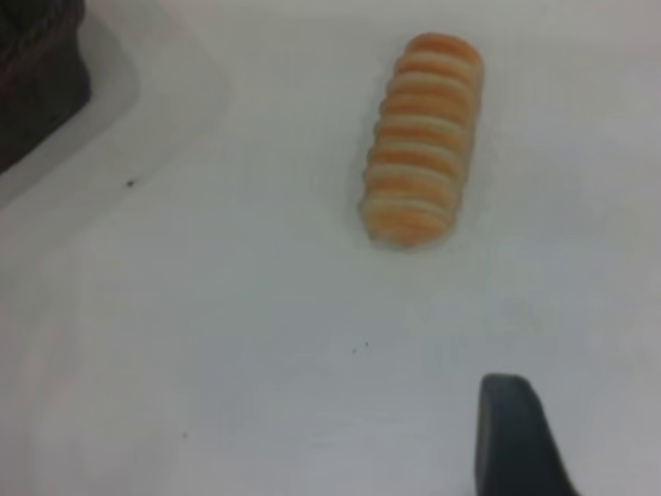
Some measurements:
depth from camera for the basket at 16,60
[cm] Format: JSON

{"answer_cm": 42.7}

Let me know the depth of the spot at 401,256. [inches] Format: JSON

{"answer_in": 18.6}

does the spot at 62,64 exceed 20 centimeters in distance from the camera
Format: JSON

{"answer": true}

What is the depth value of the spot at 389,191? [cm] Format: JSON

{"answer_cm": 44.4}

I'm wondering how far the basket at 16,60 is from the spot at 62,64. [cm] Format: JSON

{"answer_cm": 5.4}

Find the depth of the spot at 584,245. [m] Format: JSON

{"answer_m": 0.465}

